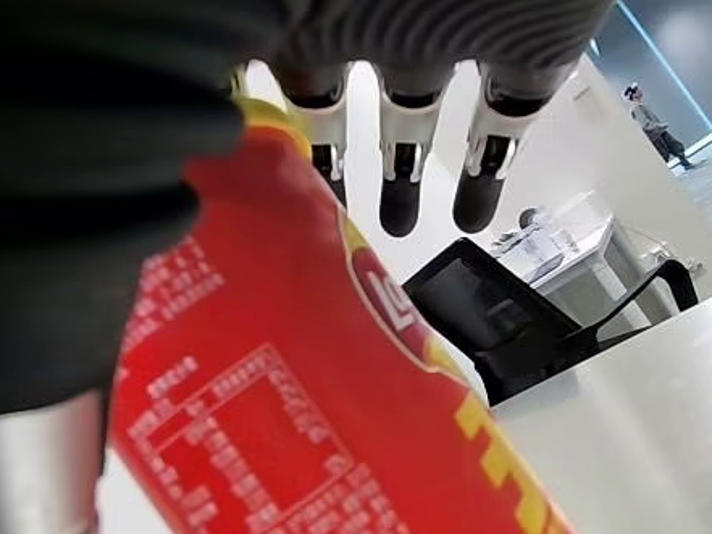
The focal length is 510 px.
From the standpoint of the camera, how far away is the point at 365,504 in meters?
0.081

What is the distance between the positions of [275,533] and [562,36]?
9.2cm

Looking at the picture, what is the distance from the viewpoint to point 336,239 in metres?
0.092

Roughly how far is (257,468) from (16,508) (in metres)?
0.036

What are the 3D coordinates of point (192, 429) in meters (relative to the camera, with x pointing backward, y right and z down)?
(-0.084, -0.028, 0.028)

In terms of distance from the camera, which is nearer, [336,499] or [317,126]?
[336,499]

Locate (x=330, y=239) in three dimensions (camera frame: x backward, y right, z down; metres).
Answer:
(-0.092, -0.005, -0.005)

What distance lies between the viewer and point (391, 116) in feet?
0.478

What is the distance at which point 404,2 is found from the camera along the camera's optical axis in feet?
0.239

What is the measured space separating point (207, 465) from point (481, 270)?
86.3 cm

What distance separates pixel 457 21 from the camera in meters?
0.077

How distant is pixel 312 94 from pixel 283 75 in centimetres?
1.2

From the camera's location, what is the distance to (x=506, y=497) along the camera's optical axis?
83mm

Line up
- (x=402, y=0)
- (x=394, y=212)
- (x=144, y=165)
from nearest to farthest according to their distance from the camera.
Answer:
1. (x=144, y=165)
2. (x=402, y=0)
3. (x=394, y=212)

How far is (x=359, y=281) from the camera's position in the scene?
9.0 cm

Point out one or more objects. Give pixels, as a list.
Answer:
- can (352, 505)

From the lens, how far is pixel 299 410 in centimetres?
8.4

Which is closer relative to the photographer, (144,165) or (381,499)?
(144,165)
